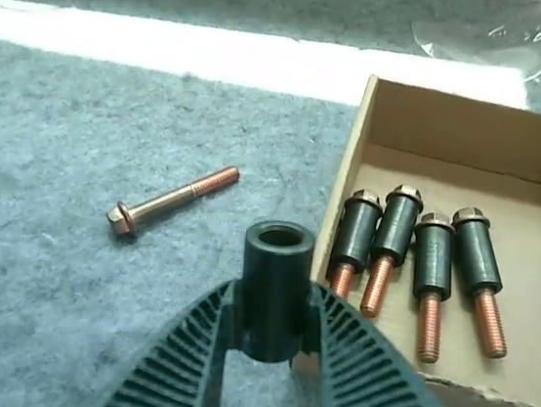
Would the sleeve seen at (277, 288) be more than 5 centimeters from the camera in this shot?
Yes
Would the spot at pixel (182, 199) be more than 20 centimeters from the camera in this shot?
Yes
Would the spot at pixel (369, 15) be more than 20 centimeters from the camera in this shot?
Yes
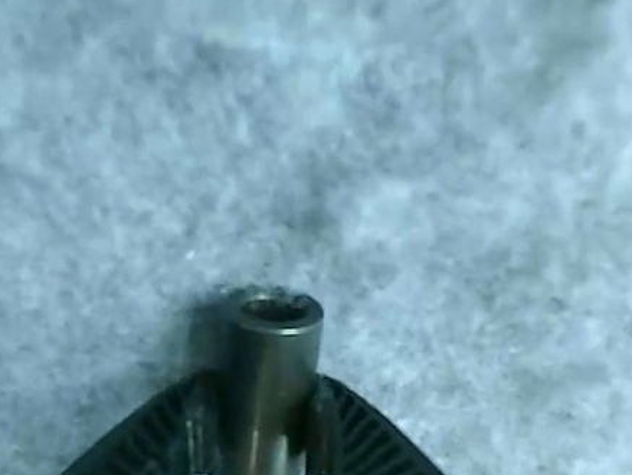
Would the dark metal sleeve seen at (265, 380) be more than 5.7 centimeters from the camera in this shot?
Yes
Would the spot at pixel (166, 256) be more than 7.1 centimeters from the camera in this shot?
Yes
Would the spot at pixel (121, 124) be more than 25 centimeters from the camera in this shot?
No
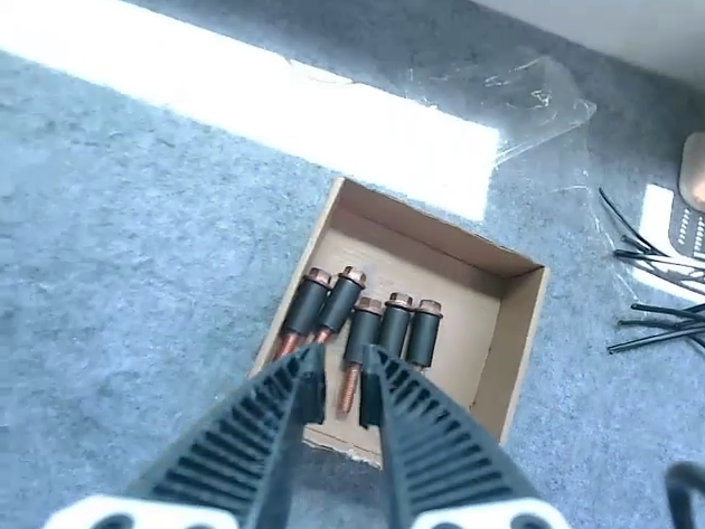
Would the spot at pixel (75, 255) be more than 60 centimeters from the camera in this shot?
No
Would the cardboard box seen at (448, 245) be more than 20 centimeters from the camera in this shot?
Yes
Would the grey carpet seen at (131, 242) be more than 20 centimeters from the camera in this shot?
Yes
